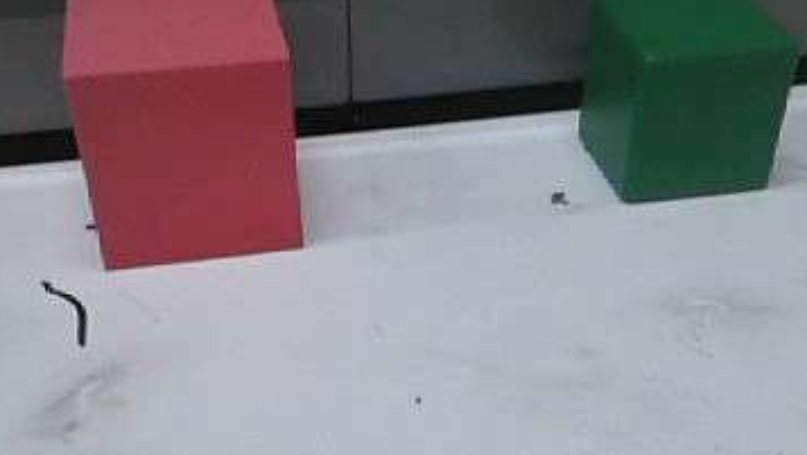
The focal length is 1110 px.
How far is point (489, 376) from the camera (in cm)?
28.7
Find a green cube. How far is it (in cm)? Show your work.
Pixel: (692, 66)
Opposite edges: (584, 92), (787, 92)
Apparent size = 787 − 584 = 203 px
Real size ≈ 6.4 cm
Depth = focal length × real size ÷ apparent size = 1110 × 6.4 ÷ 203 = 35.0 cm
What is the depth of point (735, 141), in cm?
34.3
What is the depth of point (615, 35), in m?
0.342
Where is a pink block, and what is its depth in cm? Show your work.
Pixel: (175, 69)
Opposite edges: (77, 131), (292, 107)
Apparent size = √((292 − 77)² + (131 − 107)²) = 216 px
Real size ≈ 5.8 cm
Depth = focal length × real size ÷ apparent size = 1110 × 5.8 ÷ 216 = 29.8 cm
